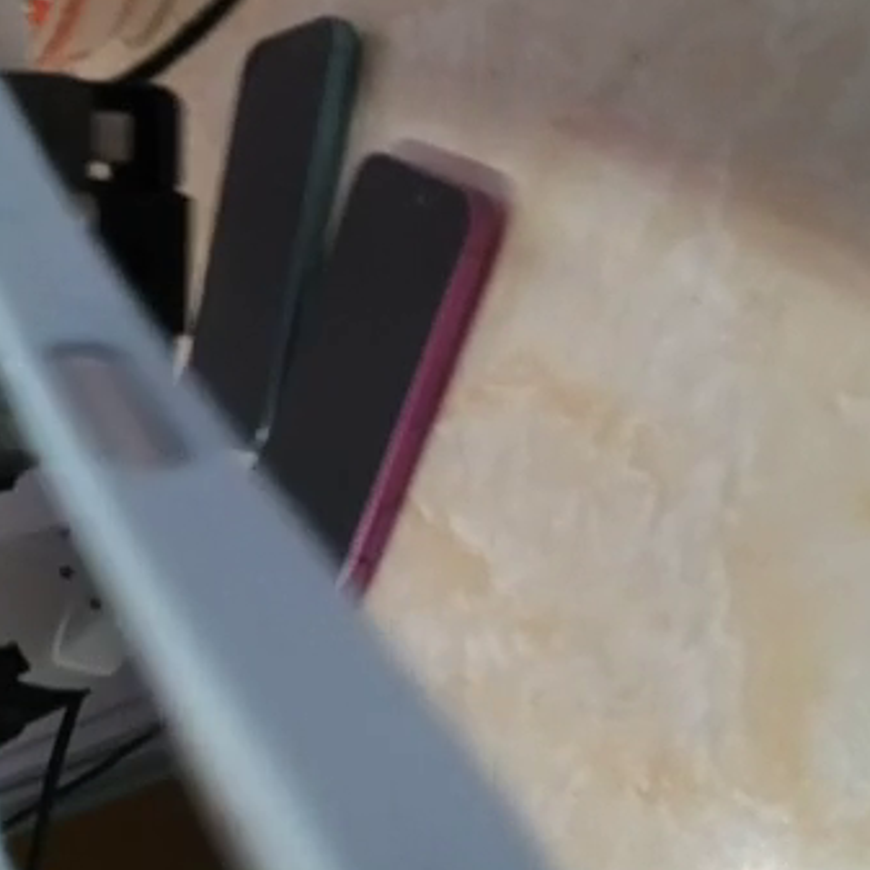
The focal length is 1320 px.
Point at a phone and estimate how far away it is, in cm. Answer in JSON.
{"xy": [298, 86], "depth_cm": 43.2}
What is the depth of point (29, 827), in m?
0.527
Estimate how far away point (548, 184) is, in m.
0.329
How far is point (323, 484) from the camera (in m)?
0.378
